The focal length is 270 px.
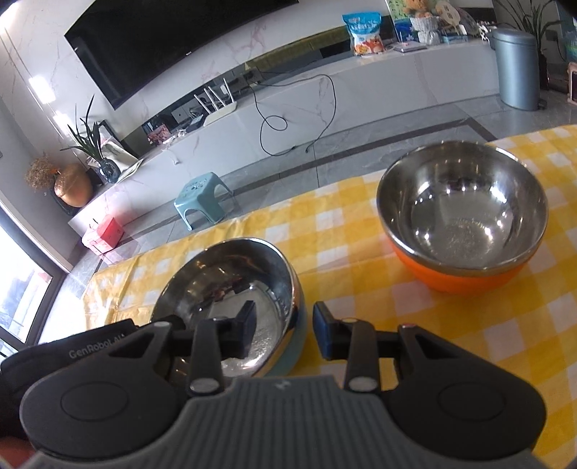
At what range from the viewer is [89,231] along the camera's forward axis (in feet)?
5.001

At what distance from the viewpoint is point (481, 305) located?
0.158 metres

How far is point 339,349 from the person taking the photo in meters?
0.088

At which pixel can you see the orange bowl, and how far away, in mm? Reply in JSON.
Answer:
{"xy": [463, 216], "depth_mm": 173}

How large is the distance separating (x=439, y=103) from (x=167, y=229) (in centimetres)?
156.2

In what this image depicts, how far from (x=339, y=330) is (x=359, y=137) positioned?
3.976 feet

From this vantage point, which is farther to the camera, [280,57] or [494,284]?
[280,57]

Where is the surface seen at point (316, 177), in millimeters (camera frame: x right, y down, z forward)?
(128, -268, 1073)

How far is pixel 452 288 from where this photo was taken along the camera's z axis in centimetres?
14.5

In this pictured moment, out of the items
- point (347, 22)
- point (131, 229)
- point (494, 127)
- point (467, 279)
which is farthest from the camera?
point (131, 229)

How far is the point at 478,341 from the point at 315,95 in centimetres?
121.6

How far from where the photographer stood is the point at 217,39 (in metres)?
1.083

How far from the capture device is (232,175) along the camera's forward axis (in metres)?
1.385

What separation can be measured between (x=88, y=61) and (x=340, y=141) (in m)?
1.520

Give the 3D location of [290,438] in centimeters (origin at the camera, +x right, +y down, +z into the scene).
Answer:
(0.1, 3.6, 4.0)

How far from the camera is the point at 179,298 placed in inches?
7.74

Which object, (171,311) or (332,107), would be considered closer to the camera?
(171,311)

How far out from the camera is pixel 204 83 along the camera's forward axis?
1.274 m
